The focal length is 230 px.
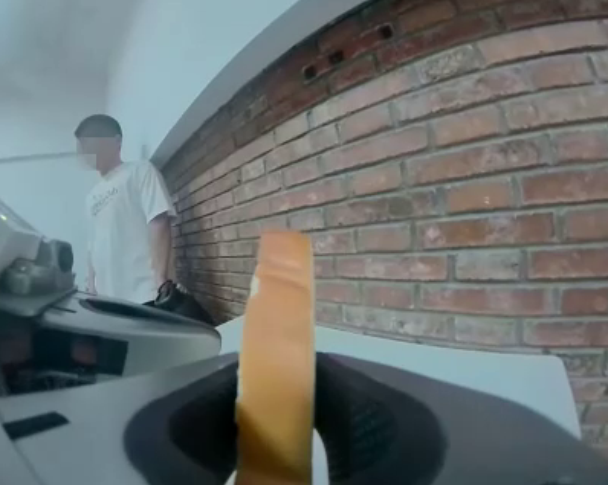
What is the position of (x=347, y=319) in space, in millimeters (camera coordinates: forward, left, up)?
(522, -102, -181)

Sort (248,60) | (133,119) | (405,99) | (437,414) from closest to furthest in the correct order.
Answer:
1. (437,414)
2. (405,99)
3. (248,60)
4. (133,119)

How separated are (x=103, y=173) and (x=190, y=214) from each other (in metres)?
0.425

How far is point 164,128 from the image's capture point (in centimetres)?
71.7

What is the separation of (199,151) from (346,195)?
68.4 cm

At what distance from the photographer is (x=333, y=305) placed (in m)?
0.543

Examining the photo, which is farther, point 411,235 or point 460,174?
point 411,235

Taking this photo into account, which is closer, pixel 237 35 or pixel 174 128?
pixel 237 35

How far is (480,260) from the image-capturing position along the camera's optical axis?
0.328 m

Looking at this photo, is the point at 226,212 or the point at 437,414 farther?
the point at 226,212

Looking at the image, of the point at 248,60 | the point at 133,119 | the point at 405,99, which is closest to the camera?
the point at 405,99

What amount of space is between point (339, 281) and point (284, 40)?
550 mm

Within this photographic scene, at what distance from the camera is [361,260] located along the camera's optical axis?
0.476 metres

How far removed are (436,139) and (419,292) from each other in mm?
275

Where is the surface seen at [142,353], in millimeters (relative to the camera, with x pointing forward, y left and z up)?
(96, 81, -56)

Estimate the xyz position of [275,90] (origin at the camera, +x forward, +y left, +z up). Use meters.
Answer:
(0.543, 0.073, 0.401)

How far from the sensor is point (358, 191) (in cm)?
45.5

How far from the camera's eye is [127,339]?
0.090 m

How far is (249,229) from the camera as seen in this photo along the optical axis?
2.317ft

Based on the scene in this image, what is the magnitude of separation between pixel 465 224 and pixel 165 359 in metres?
0.422

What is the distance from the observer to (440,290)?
1.243ft

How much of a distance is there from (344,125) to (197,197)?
2.305 ft

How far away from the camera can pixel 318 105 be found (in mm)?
474
